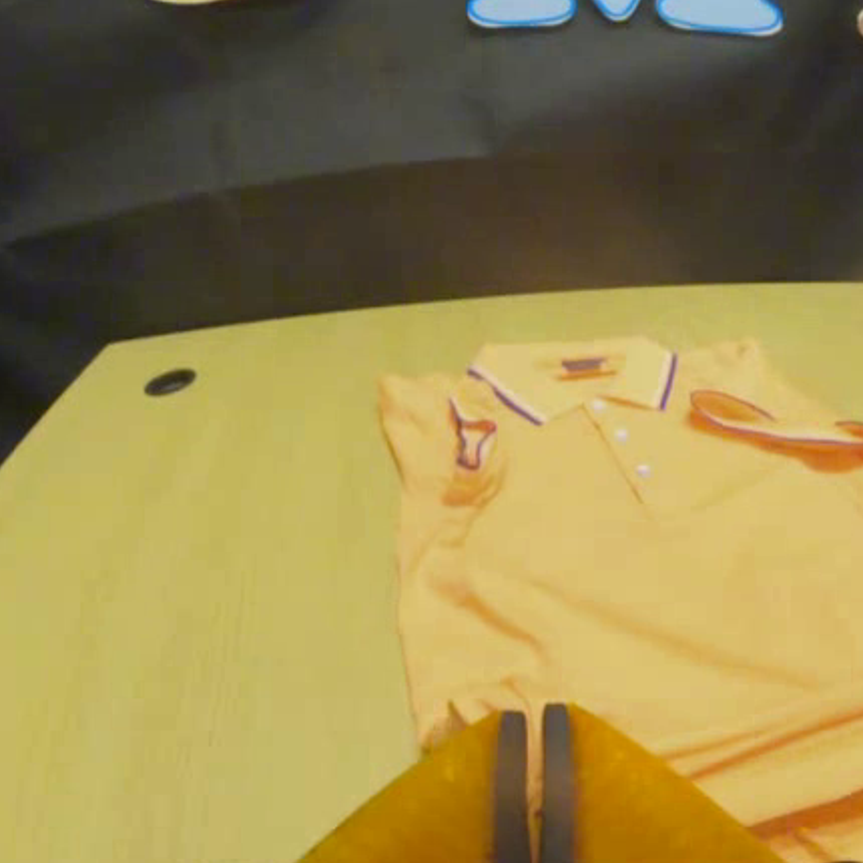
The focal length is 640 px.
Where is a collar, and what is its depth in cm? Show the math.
Location: (560, 372)
Endpoints: (487, 384), (673, 375)
Apparent size = √((673 - 487)² + (384 - 375)²) = 186 px
True size ≈ 15.9 cm
Depth = focal length · true size / apparent size = 640 · 15.9 / 186 = 54.7 cm
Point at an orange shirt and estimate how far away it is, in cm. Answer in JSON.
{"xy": [685, 568], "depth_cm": 34.3}
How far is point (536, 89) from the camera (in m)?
0.652
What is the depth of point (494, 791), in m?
0.101
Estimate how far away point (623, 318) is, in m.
0.687
